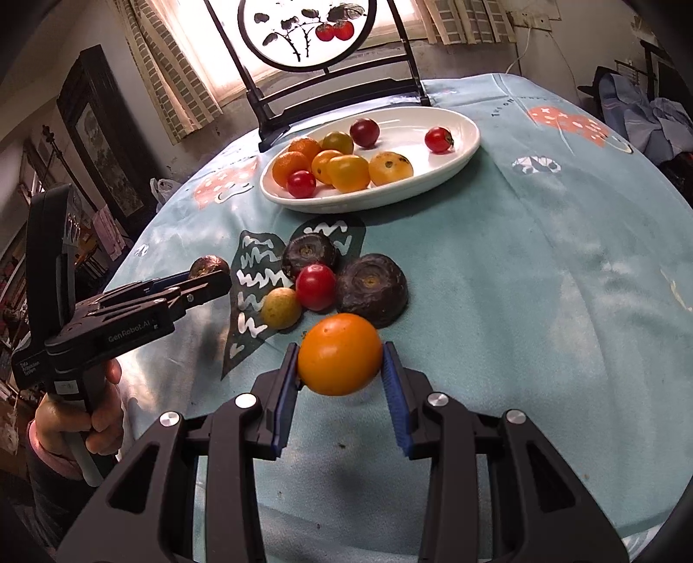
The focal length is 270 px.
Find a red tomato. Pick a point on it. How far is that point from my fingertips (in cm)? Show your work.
Where the fingertips would meet: at (345, 356), depth ≈ 12.9 cm
Red tomato: at (316, 282), depth ≈ 16.4 cm
Ahead = object depth - fingertip depth = 16.4 - 12.9 = 3.5 cm
Right of the fingertips ≈ -1.8 cm
Down from the fingertips ≈ -3.7 cm
Total distance = √(ahead² + right² + down²) = √(3.5² + (-1.8)² + (-3.7)²) = 5.4 cm
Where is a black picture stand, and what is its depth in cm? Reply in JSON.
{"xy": [273, 126], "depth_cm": 51.5}
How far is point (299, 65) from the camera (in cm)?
41.4
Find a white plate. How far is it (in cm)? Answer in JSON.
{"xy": [403, 126], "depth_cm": 31.8}
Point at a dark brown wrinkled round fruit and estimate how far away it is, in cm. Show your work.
Position in the image: (371, 286)
Edges: (340, 273), (406, 303)
Apparent size = √((406 - 340)² + (303 - 273)²) = 72 px
Physical size ≈ 4.4 cm
Distance from the camera = focal length · physical size / apparent size = 270 · 4.4 / 72 = 16.5 cm
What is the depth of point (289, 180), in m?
0.259
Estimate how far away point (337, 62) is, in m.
0.390
